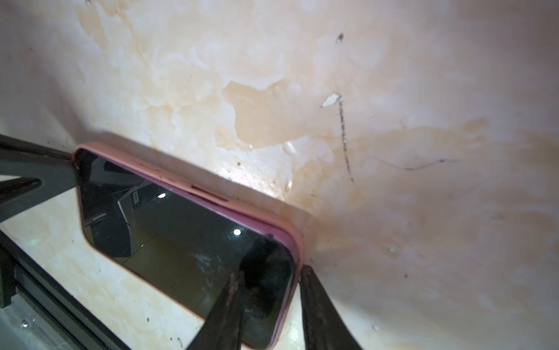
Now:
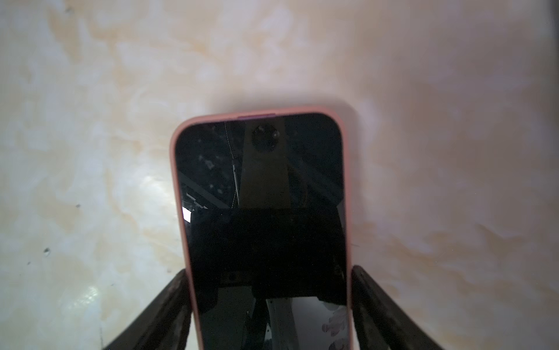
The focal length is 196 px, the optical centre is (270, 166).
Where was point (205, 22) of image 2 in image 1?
out of view
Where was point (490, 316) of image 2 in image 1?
out of view
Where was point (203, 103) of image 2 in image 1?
[211, 35]
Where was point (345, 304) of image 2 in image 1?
moved
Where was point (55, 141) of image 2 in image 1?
[111, 127]
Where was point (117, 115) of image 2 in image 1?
[144, 84]
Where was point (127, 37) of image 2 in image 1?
out of view
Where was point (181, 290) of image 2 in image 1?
on the gripper
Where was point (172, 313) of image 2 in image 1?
on the gripper
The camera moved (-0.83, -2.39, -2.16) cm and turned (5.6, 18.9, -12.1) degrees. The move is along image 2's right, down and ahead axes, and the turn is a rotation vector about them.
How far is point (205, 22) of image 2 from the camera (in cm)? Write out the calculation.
In image 1: out of view, so can't triangulate
Estimated depth ≈ 10.2 cm
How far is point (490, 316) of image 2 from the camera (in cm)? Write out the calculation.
In image 1: out of view, so can't triangulate
Estimated depth ≈ 11.0 cm
